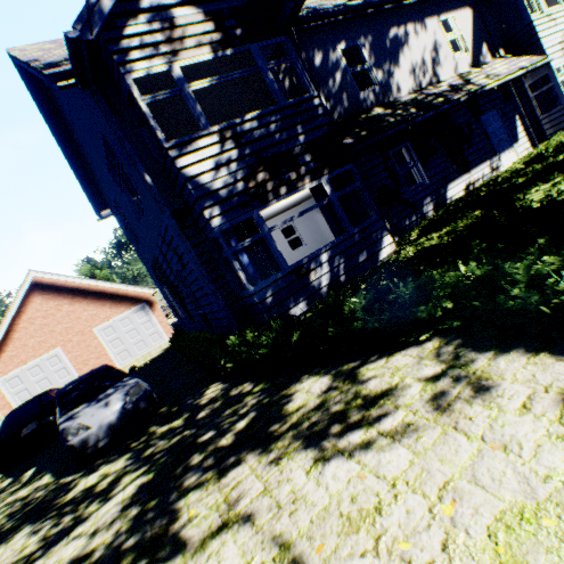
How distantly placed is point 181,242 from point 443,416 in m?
7.05

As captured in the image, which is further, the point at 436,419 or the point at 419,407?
the point at 419,407

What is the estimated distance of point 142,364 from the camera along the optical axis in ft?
73.8

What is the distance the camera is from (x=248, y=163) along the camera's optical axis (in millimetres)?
8411

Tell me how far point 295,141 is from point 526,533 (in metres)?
8.50

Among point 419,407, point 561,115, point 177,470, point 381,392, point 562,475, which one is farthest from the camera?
point 561,115

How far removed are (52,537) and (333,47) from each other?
13.1m

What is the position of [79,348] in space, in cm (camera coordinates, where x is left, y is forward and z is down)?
(1262, 2422, 416)

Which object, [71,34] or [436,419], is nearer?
[436,419]

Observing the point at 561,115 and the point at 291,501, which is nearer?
the point at 291,501

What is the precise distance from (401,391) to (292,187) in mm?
5958

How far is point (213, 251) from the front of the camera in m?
8.97

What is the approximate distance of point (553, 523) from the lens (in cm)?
208

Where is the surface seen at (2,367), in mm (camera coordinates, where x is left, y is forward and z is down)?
(16097, 22822, 4976)

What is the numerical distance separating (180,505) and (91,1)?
8.49 meters

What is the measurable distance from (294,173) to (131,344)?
67.5 ft

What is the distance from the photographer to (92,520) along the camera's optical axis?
5.35 meters

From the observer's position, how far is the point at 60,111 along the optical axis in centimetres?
1413

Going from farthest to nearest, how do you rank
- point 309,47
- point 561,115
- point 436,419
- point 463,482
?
point 561,115
point 309,47
point 436,419
point 463,482

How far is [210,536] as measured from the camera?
3526 millimetres

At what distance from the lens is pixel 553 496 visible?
2222 mm

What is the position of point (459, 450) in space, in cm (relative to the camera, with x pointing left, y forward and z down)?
(-149, 292, 141)

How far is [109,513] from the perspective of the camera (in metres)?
5.24
